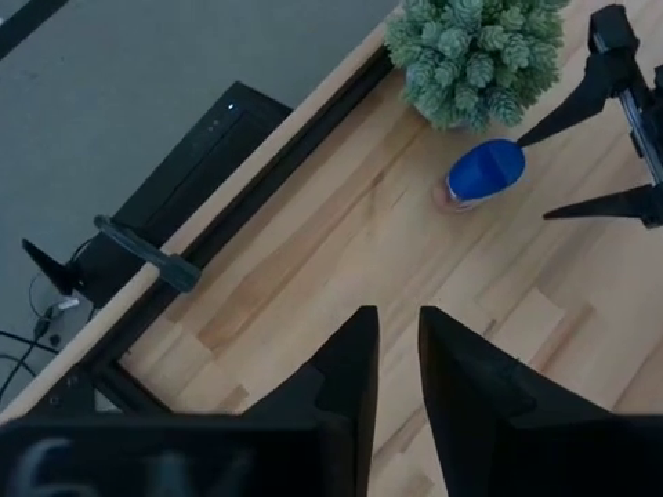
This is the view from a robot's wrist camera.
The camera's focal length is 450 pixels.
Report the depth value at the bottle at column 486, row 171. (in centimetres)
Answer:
~35.9 cm.
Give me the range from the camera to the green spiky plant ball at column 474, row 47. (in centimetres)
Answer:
~34.6 cm.
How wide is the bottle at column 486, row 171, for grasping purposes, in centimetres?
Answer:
~4.1 cm.
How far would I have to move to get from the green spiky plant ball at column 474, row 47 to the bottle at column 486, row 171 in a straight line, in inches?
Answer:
~3.8 in.
